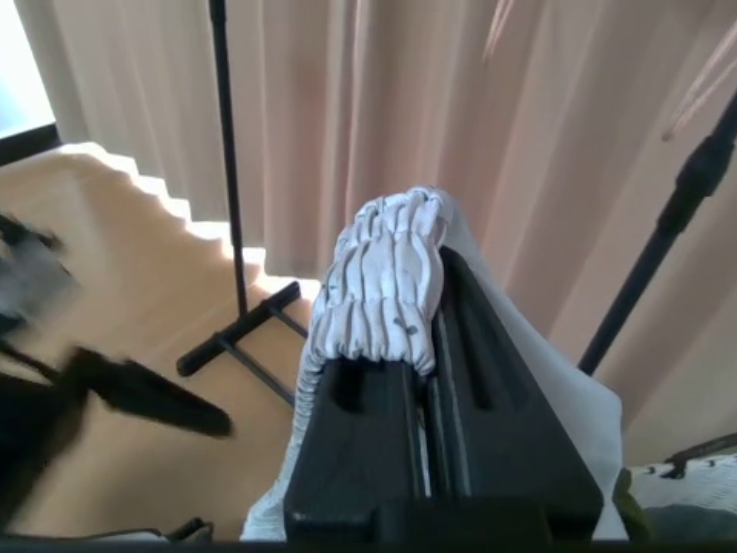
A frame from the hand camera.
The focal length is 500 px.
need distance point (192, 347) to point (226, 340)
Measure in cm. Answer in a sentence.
The distance of point (192, 347) from point (226, 340) is about 7.8 cm.
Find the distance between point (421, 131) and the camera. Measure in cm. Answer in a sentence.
Looking through the camera, point (421, 131) is about 86.1 cm away.
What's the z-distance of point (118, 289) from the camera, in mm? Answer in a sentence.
The estimated depth of point (118, 289) from the camera is 1309 mm.
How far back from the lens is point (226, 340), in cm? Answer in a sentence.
The depth of point (226, 340) is 119.9 cm.
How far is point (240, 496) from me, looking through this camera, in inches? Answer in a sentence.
Looking through the camera, point (240, 496) is about 37.4 in away.
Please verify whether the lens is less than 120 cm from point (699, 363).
Yes
